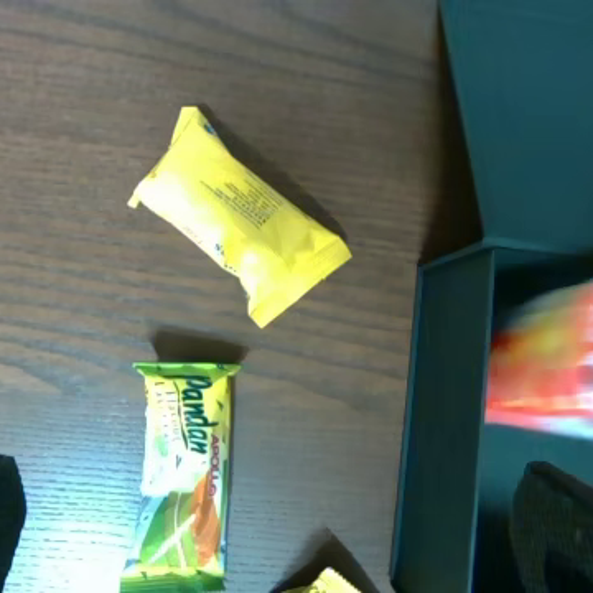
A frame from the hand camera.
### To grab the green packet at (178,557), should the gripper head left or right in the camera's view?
left

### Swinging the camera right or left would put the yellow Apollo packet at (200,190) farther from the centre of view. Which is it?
right

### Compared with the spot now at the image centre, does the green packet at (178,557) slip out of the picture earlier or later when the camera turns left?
later

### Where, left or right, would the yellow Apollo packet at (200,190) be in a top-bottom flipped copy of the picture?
left

